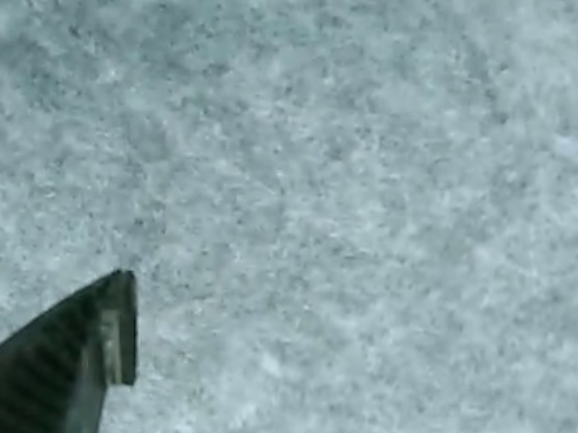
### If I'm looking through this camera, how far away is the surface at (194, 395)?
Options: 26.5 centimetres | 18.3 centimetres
18.3 centimetres

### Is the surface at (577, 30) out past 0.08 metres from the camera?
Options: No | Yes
Yes

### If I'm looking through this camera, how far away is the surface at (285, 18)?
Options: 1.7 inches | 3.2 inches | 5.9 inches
5.9 inches

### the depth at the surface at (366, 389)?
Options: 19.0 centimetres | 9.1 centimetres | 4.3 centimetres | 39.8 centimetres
19.0 centimetres

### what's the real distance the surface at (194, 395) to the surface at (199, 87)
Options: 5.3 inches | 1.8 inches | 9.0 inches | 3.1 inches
3.1 inches

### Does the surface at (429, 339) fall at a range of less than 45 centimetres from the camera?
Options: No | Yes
Yes

